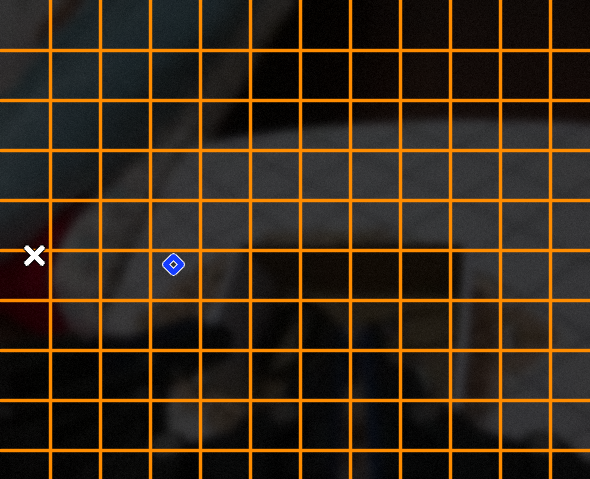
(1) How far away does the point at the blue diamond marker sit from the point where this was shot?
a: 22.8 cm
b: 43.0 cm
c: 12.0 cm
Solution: b
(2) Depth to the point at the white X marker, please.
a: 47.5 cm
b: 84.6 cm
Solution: a
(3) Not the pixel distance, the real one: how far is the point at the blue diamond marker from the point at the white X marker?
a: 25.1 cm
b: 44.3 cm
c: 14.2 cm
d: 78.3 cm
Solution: a
